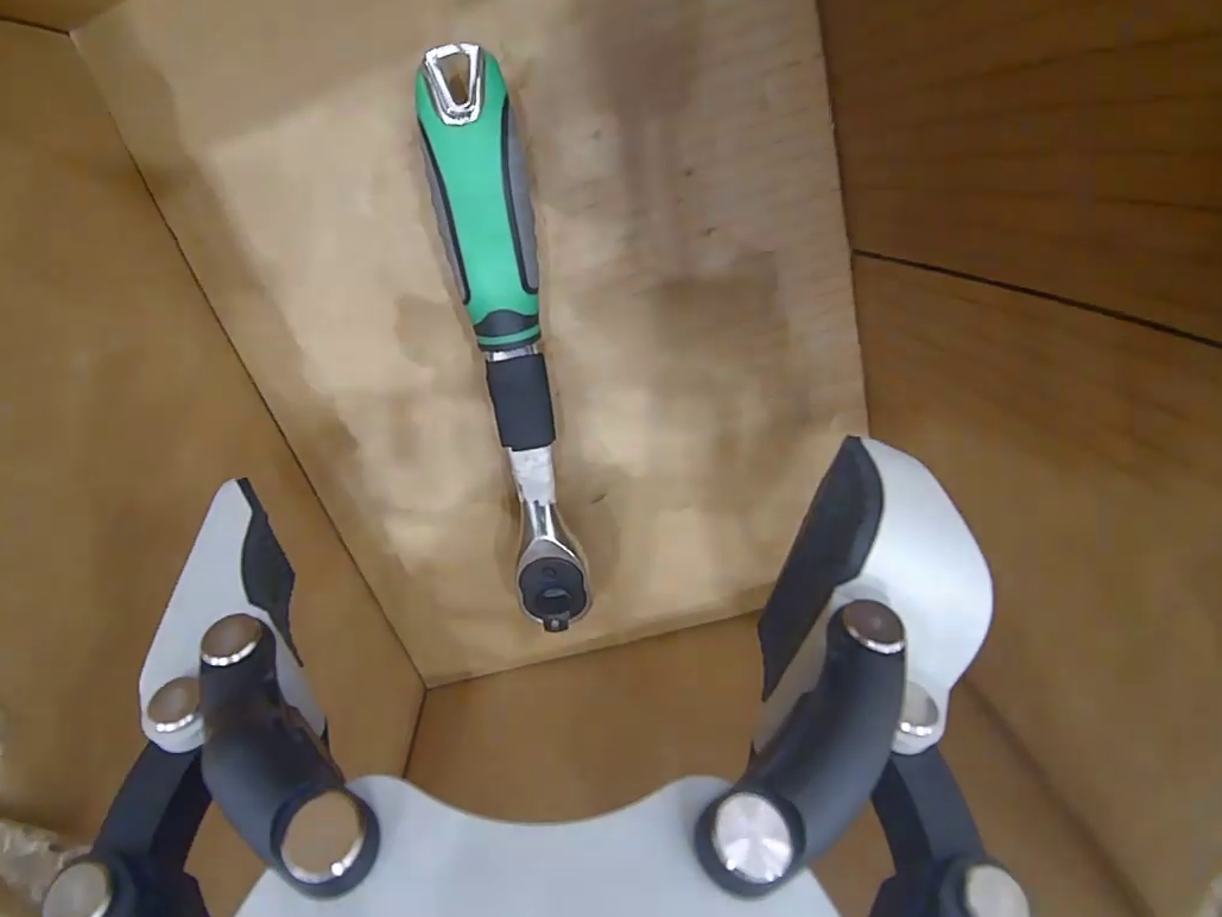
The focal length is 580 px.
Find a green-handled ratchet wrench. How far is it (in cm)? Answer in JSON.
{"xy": [494, 267], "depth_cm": 18.0}
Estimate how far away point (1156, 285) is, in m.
0.086
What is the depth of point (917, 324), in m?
0.166
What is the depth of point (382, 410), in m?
0.226
